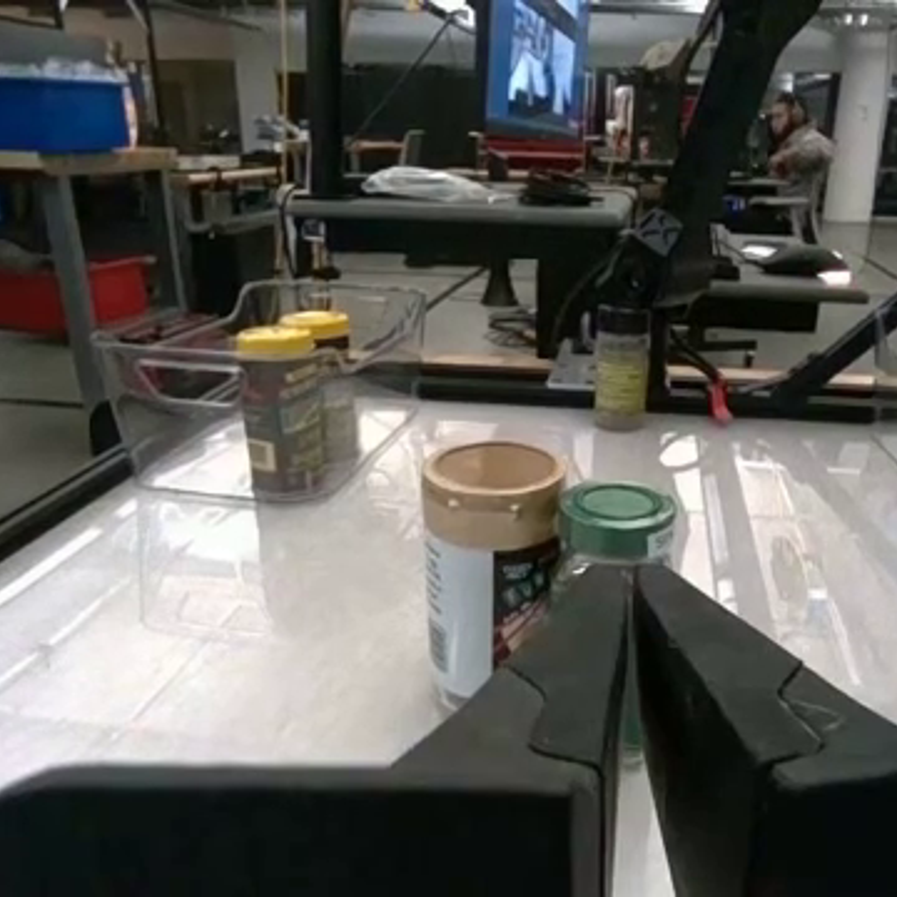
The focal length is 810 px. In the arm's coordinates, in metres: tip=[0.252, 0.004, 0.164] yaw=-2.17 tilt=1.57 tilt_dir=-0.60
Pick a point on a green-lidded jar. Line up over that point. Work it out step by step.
Green-lidded jar: at (616, 514)
Going straight down, the gripper lands: below the image
Error right in the image ≈ 0.013 m
Error up in the image ≈ 0.167 m
Image right, in the arm's axes = (cos(yaw), sin(yaw)) = (cos(-2.17), sin(-2.17)) = (-0.564, -0.826)
Image up, in the arm's axes = (-sin(yaw), cos(yaw)) = (0.826, -0.564)
Move = error right × image right + error up × image up = 0.013 × (-0.564, -0.826) + 0.167 × (0.826, -0.564) = (0.131, -0.105) m
Target = tip + move = (0.252, 0.004) + (0.131, -0.105) = (0.383, -0.101) m
Distance to move = √(0.131² + (-0.105)²) = 0.168 m
Lined up before moving (within 0.02 m)? 0.168 ≥ 0.02, so no
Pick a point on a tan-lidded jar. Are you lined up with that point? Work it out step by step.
Tan-lidded jar: at (489, 482)
Going straight down, the gripper lands: below the image
Error right in the image ≈ -0.035 m
Error up in the image ≈ 0.200 m
Image right, in the arm's axes = (cos(yaw), sin(yaw)) = (cos(-2.17), sin(-2.17)) = (-0.564, -0.826)
Image up, in the arm's axes = (-sin(yaw), cos(yaw)) = (0.826, -0.564)
Move = error right × image right + error up × image up = -0.035 × (-0.564, -0.826) + 0.200 × (0.826, -0.564) = (0.185, -0.084) m
Target = tip + move = (0.252, 0.004) + (0.185, -0.084) = (0.437, -0.080) m
Distance to move = √(0.185² + (-0.084)²) = 0.203 m
Lined up (within 0.02 m)? 0.203 ≥ 0.02, so no
